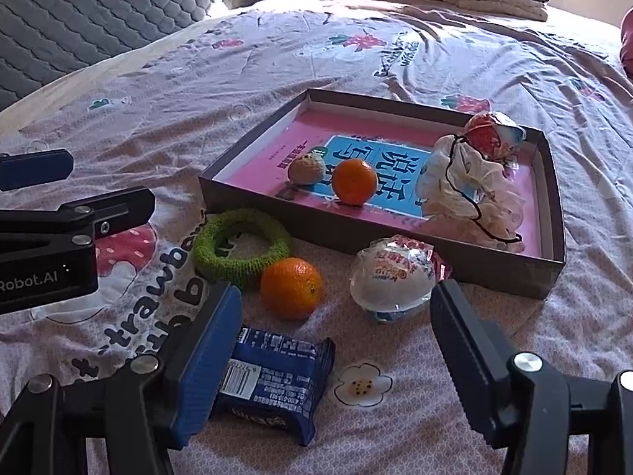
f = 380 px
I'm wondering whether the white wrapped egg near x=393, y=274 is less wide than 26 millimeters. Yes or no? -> no
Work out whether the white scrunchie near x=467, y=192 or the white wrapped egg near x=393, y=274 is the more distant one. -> the white scrunchie
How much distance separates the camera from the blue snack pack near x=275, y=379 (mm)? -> 183 millimeters
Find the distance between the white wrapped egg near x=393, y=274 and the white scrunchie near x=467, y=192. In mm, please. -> 112 millimeters
